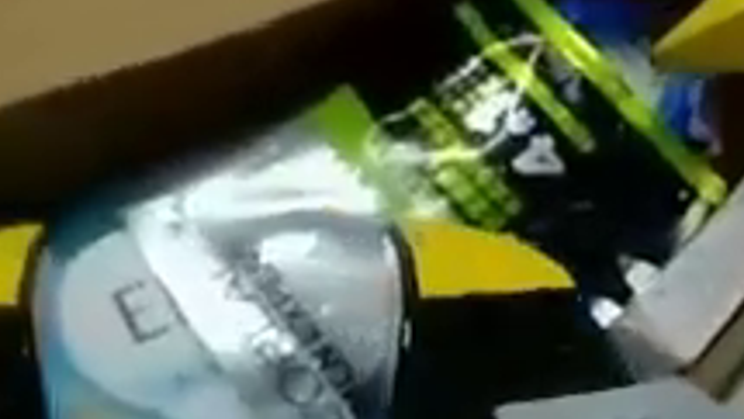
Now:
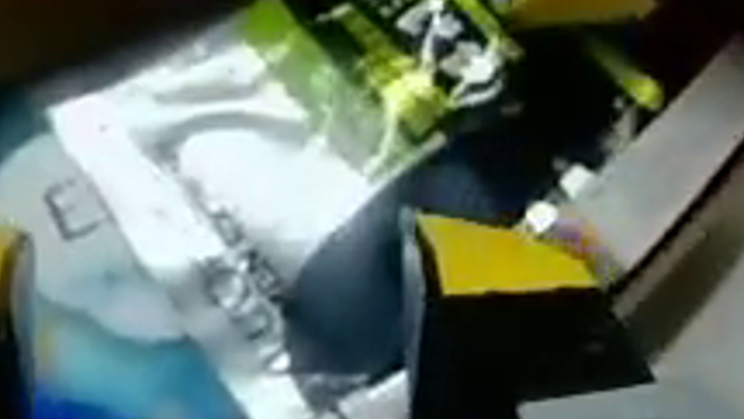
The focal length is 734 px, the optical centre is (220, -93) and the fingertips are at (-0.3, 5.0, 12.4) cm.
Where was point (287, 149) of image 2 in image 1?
[361, 248]
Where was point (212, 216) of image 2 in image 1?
[286, 315]
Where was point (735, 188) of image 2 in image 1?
out of view
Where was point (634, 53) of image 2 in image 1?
[699, 148]
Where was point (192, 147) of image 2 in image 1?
[266, 247]
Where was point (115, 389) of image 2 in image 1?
out of view
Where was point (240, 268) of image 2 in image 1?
[313, 366]
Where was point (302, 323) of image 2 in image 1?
[370, 416]
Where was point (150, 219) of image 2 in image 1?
[223, 321]
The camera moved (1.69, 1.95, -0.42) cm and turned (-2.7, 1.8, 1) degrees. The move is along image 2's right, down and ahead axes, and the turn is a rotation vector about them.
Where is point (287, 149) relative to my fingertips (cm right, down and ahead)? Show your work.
Same point in image 1: (361, 248)
Lens distortion: too large to triangulate
Depth ≈ 20.7 cm
Right of the camera ≈ 2.0 cm
Down from the camera ≈ 7.1 cm
Offset = (right, down, depth) − fingertips = (2.0, 7.1, 20.7) − (-0.3, 5.0, 12.4) = (2.3, 2.1, 8.3) cm
Between the fingers? no
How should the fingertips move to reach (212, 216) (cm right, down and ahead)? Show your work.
Same point in image 1: (286, 315)
Lens distortion: too large to triangulate
Depth ≈ 19.3 cm
Right of the camera ≈ -0.2 cm
Down from the camera ≈ 8.7 cm
Offset = (right, down, depth) − fingertips = (-0.2, 8.7, 19.3) − (-0.3, 5.0, 12.4) = (0.1, 3.7, 6.9) cm
Between the fingers? no
